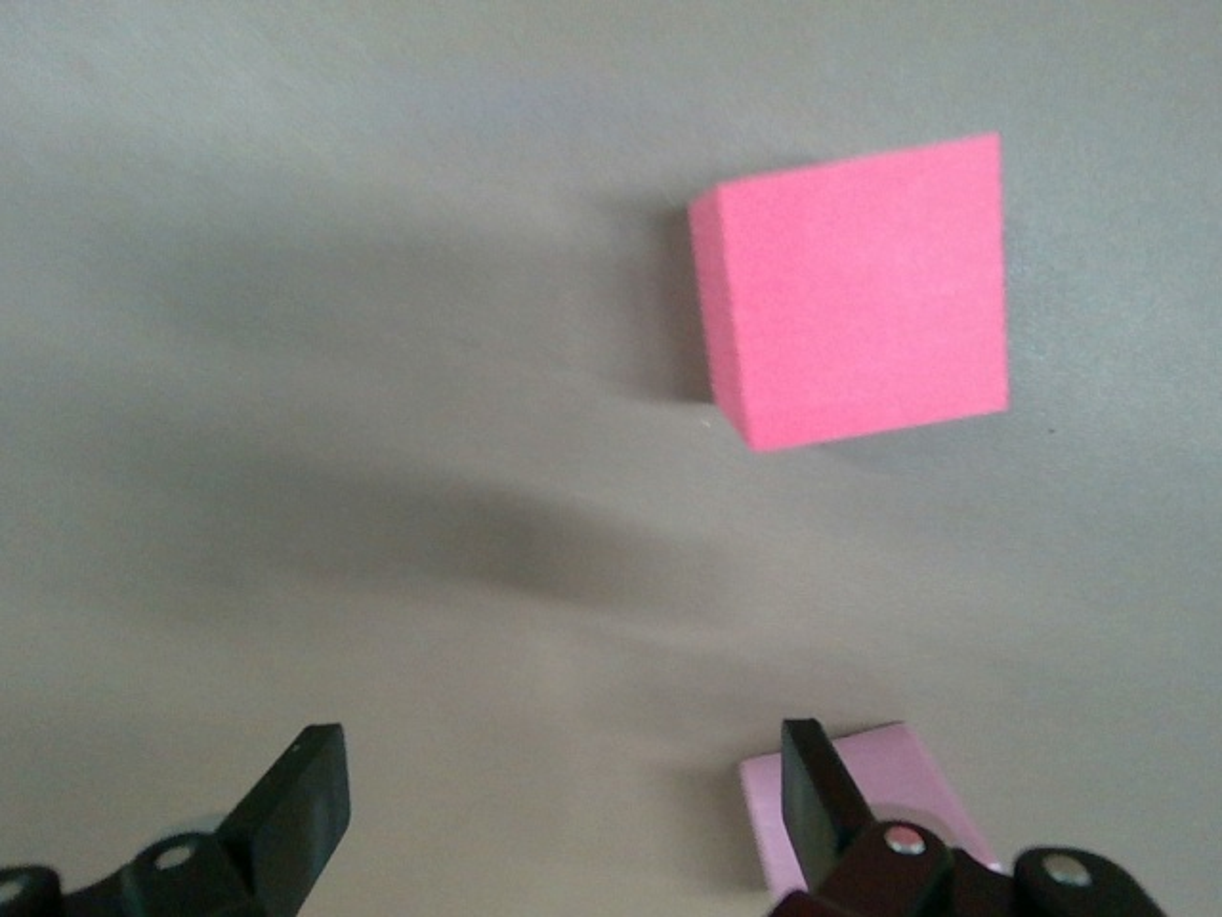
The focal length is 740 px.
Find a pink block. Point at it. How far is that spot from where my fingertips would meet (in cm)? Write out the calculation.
Where the fingertips would meet: at (567, 730), depth ≈ 16.4 cm
Pink block: at (850, 276), depth ≈ 16.0 cm
Ahead = object depth - fingertip depth = 16.0 - 16.4 = -0.4 cm
Right of the fingertips ≈ 6.2 cm
Down from the fingertips ≈ -10.0 cm
Straight-line distance = sqrt(ahead^2 + right^2 + down^2) = sqrt((-0.4)^2 + 6.2^2 + (-10.0)^2) = 11.8 cm
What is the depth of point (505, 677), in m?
0.252
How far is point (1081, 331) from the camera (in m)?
0.221
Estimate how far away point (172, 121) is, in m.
0.209
